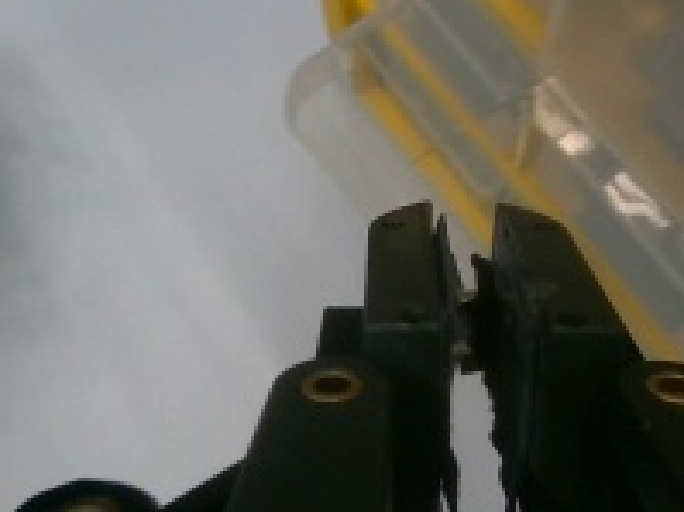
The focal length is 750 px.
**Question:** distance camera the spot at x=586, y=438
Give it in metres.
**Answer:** Its depth is about 0.075 m.

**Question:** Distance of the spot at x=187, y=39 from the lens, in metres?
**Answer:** Around 0.492 m.

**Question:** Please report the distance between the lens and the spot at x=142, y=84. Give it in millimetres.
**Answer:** 485 mm.

